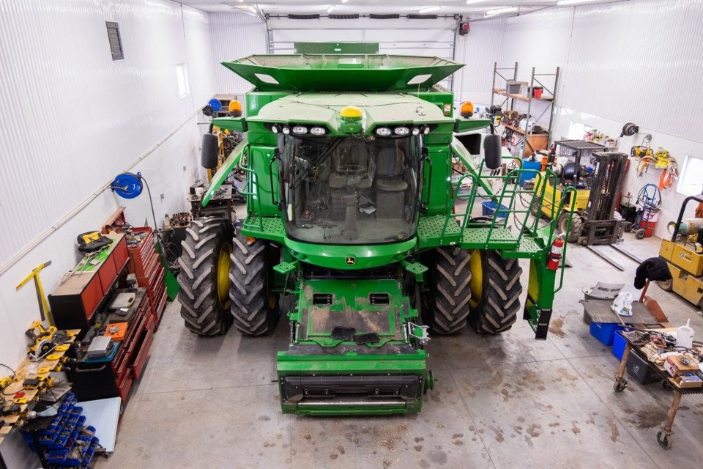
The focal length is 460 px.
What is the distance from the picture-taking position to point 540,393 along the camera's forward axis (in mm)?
5570

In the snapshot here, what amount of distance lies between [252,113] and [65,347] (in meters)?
3.55

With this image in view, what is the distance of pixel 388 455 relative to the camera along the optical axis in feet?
15.5

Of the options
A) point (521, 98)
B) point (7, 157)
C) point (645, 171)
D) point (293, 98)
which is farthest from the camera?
point (521, 98)

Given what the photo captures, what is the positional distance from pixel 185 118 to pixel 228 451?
9517 mm

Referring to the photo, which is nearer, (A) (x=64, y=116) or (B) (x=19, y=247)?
(B) (x=19, y=247)

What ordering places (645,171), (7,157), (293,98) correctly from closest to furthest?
1. (7,157)
2. (293,98)
3. (645,171)

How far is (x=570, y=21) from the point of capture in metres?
13.6

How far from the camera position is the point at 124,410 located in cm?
528

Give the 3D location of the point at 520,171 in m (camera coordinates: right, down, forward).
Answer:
(1.81, -0.67, 4.97)

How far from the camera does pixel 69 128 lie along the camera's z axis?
19.0 feet

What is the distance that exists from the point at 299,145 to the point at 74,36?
148 inches

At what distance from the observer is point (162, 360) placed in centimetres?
619

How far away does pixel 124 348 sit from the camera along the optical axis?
17.6 ft

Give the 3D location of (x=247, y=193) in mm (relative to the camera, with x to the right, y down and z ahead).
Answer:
(-1244, -484, 5527)

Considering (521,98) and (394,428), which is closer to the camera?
(394,428)

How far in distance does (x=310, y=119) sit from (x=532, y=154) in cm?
1091

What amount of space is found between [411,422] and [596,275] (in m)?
5.33

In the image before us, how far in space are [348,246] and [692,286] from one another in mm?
6184

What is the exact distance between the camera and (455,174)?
1275cm

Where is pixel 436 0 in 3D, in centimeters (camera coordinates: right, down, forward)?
(198, -547, 1084)

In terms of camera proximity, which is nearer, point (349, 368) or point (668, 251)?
point (349, 368)

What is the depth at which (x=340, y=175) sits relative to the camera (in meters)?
4.87
